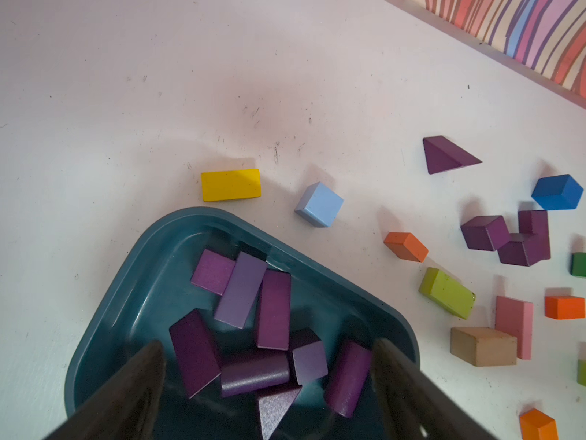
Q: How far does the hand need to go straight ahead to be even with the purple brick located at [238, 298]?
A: Something like 10.2cm.
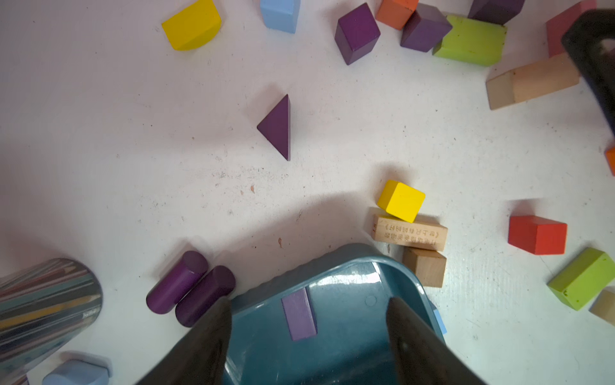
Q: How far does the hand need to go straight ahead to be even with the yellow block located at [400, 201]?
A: Something like 11.6cm.
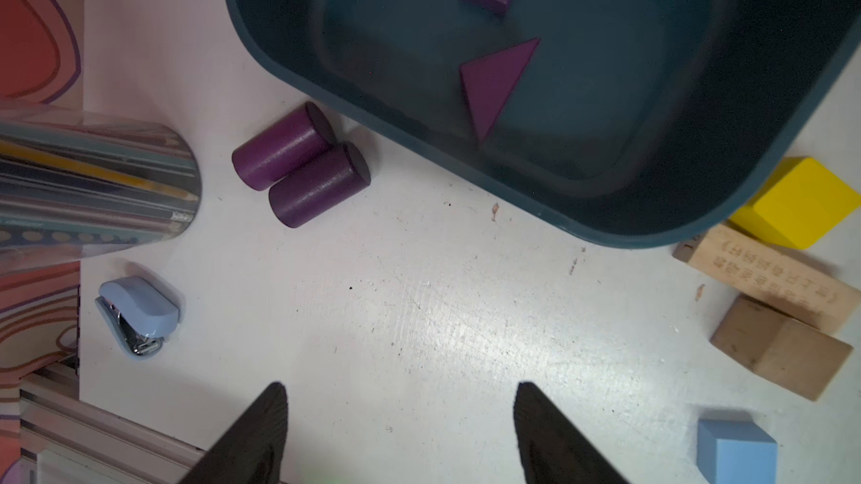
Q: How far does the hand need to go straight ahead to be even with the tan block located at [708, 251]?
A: Something like 8.2cm.
